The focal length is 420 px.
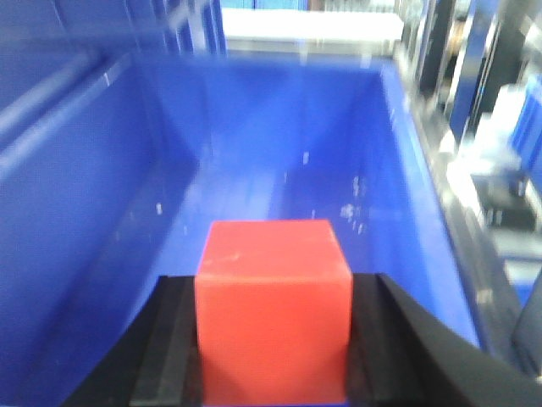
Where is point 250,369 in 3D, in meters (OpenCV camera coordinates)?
(-0.005, 0.041, 0.096)

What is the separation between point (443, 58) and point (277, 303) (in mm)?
907

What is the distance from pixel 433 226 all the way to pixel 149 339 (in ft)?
0.794

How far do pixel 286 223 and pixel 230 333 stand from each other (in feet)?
0.117

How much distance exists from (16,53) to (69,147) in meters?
0.256

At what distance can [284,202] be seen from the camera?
22.58 inches

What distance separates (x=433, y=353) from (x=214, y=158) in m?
0.577

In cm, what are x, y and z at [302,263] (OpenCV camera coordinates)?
(0.7, 1.7, 9.6)

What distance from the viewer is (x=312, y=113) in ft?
1.882

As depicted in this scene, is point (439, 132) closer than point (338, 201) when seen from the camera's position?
No

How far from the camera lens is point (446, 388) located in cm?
6.7

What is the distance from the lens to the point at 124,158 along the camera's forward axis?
0.542 meters

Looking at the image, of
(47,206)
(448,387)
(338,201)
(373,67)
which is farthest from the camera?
(338,201)

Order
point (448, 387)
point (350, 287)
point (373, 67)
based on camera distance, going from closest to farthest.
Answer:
point (448, 387), point (350, 287), point (373, 67)

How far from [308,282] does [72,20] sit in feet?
1.992

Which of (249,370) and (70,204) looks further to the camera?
(70,204)

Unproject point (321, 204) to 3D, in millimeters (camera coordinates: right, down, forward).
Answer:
(68, 20, 568)

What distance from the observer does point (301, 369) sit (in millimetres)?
97

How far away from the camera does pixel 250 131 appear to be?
0.602 m

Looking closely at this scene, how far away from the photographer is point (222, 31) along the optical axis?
866mm

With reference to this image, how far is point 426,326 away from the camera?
85mm

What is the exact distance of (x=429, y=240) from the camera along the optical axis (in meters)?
0.278

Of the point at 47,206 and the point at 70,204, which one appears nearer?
the point at 47,206
